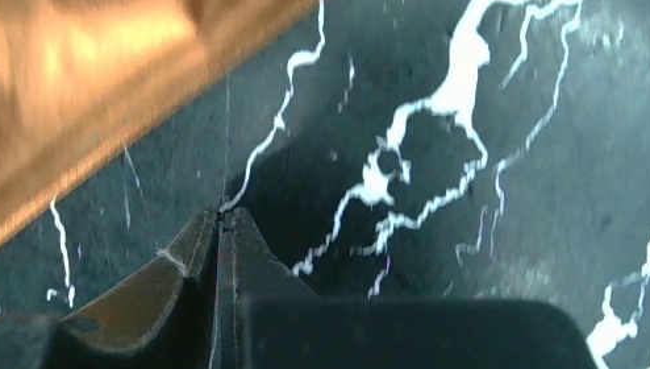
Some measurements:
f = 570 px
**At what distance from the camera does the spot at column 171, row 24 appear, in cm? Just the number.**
14.7

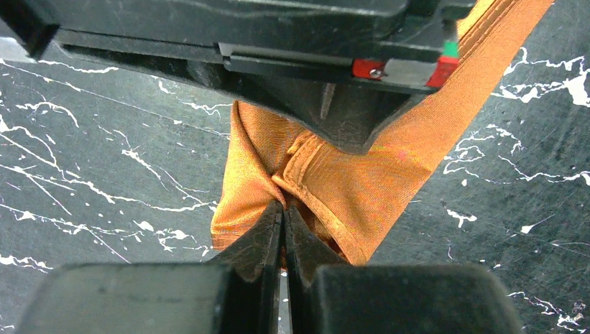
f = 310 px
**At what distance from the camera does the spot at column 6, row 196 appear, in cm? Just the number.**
19.5

